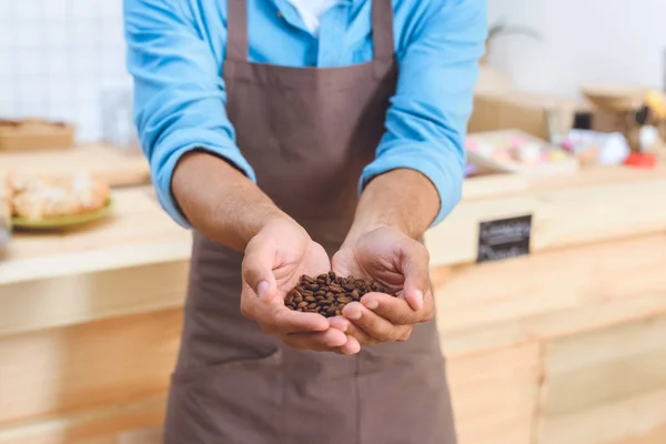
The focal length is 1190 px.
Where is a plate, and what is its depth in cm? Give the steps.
Position in the image: (62, 220)
Endpoints: (13, 226), (110, 210)
Span in pixels = sqrt((110 - 13)**2 + (226 - 210)**2) = 98 px
True span ~ 20.0 cm
Distance from the camera = focal length * true span / span in pixels = 1190 * 20.0 / 98 = 242.9 cm
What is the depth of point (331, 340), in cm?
162.5
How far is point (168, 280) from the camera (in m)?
2.381
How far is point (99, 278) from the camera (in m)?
2.298
